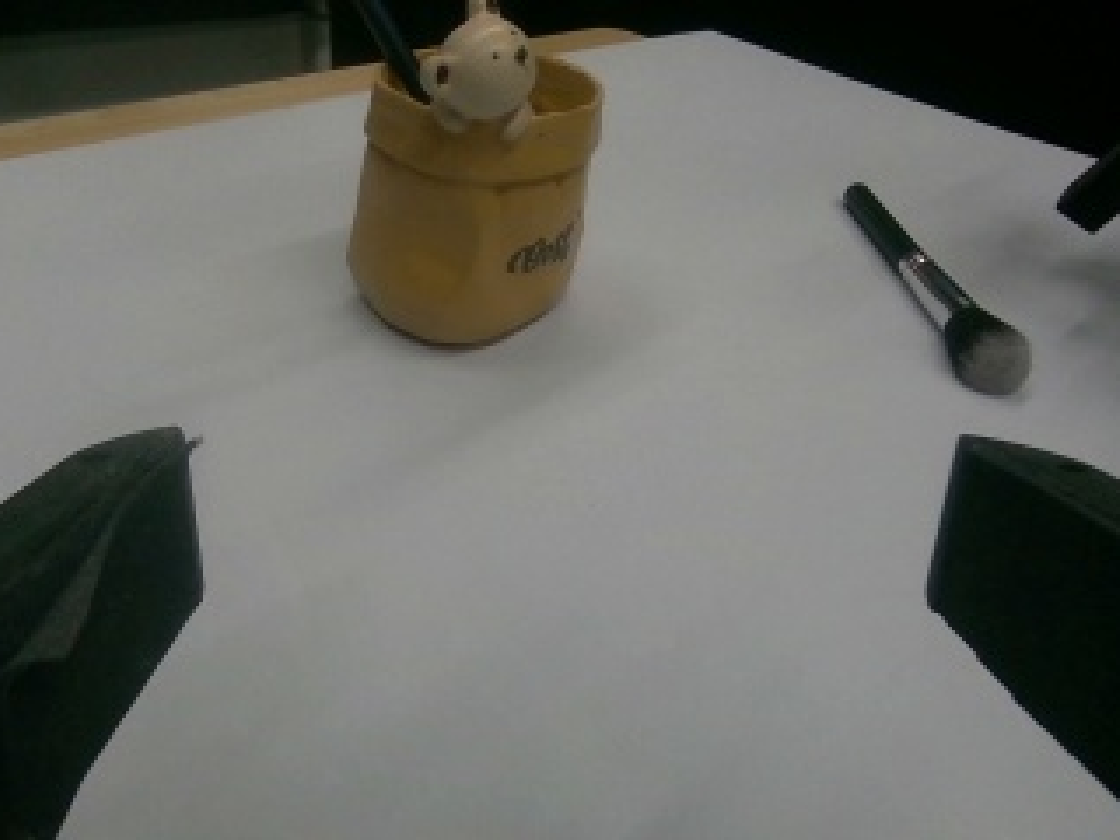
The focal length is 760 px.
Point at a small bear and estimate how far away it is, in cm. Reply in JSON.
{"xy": [477, 78], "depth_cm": 19.7}
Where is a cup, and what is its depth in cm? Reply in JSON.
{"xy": [467, 218], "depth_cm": 23.0}
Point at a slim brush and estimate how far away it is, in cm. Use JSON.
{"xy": [988, 348], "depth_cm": 26.6}
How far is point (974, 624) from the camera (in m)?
0.087
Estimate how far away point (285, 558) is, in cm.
18.9
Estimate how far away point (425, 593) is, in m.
0.185
